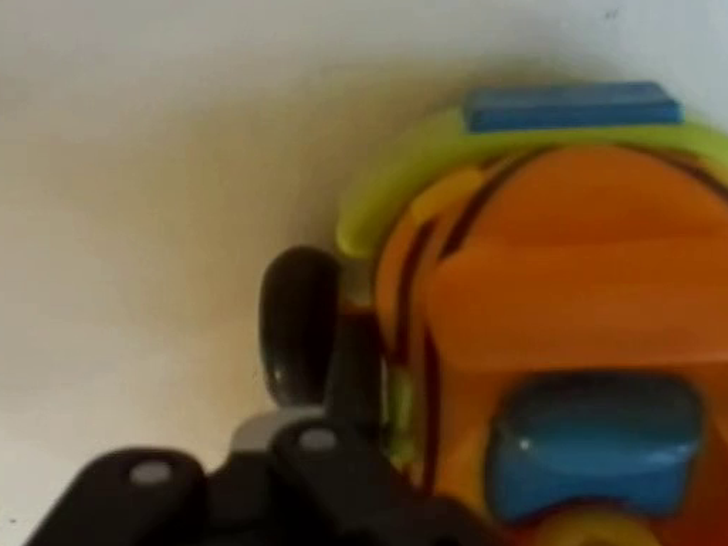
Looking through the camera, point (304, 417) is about 128 millimeters away.
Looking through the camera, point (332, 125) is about 179 millimeters away.
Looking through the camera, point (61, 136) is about 182 millimeters away.
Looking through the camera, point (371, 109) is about 178 millimeters away.
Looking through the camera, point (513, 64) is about 173 millimeters away.
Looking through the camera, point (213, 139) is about 181 millimeters away.
